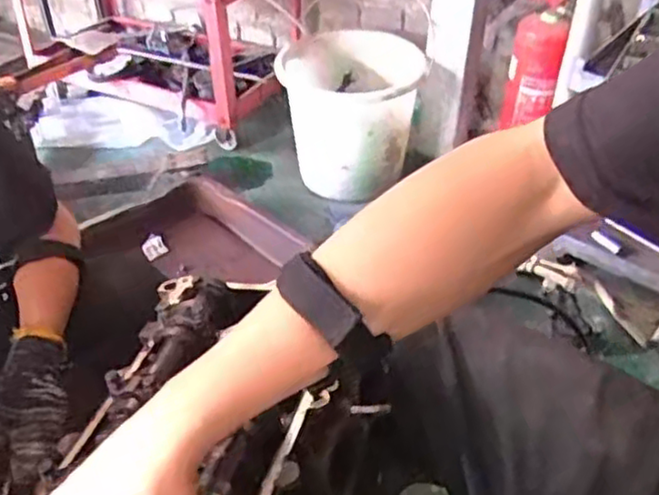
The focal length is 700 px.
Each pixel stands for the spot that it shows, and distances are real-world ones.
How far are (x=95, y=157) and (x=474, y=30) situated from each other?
1.039m

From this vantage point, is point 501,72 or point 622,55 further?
point 501,72

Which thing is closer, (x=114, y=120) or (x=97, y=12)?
(x=114, y=120)

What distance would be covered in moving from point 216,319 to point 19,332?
21.0 centimetres

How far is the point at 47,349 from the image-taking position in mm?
666

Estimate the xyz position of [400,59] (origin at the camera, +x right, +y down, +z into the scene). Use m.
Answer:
(0.174, -0.461, 1.733)

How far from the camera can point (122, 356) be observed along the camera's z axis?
32.93 inches

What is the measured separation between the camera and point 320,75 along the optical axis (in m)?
1.695

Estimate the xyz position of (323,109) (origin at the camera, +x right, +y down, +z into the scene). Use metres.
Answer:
(-0.014, -0.310, 1.584)

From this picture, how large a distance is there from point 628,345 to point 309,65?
959mm

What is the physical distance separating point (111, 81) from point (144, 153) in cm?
22.8

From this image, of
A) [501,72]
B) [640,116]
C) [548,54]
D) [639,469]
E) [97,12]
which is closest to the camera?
[640,116]

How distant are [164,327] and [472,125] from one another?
4.641 ft

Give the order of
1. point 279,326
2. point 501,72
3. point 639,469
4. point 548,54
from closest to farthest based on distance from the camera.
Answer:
point 279,326, point 639,469, point 548,54, point 501,72

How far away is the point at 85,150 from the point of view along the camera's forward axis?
191.5 cm

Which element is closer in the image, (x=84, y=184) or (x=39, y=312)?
(x=39, y=312)

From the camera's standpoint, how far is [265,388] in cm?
34.1

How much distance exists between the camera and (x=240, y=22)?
2.161 m

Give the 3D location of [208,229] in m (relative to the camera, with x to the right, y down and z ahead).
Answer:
(-0.281, -0.041, 1.624)

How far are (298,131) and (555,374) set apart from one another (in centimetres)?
126.5

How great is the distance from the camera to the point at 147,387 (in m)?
0.531

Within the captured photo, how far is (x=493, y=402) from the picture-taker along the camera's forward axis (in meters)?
0.555

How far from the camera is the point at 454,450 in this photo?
0.551 metres
